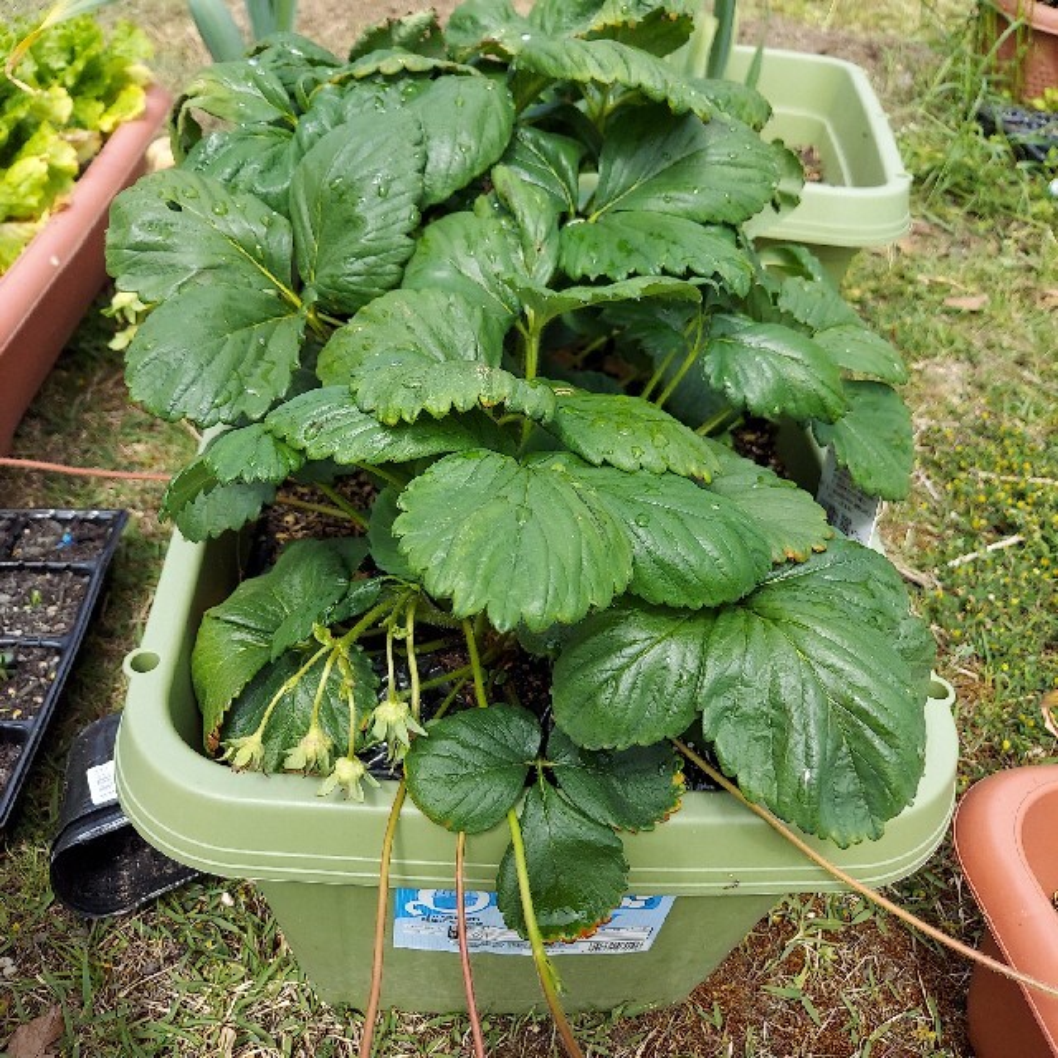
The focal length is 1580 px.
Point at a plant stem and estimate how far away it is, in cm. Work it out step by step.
Pixel: (538, 941)
Edges: (508, 812), (571, 1057)
Span in pixels = sqrt((571 - 508)^2 + (1057 - 812)^2) = 253 px
True span: about 9.0 cm
Distance from the camera = focal length * true span / span in pixels = 1580 * 9.0 / 253 = 56.2 cm
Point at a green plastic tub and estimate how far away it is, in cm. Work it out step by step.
Pixel: (347, 845)
Edges: (123, 779), (910, 872)
Span in pixels = sqrt((910 - 123)^2 + (872 - 779)^2) = 792 px
True span: about 30.6 cm
Distance from the camera = focal length * true span / span in pixels = 1580 * 30.6 / 792 = 61.0 cm
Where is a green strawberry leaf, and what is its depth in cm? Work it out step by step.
Pixel: (819, 696)
Edges: (795, 567), (842, 845)
Span in pixels = sqrt((842 - 795)^2 + (845 - 567)^2) = 282 px
True span: about 10.2 cm
Distance from the camera = focal length * true span / span in pixels = 1580 * 10.2 / 282 = 57.1 cm
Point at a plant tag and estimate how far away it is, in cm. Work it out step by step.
Pixel: (493, 933)
Edges: (394, 919), (658, 929)
Span in pixels = sqrt((658 - 394)^2 + (929 - 919)^2) = 264 px
True span: about 10.9 cm
Distance from the camera = focal length * true span / span in pixels = 1580 * 10.9 / 264 = 65.2 cm
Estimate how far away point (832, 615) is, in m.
0.588
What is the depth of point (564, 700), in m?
0.583
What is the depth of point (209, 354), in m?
0.619
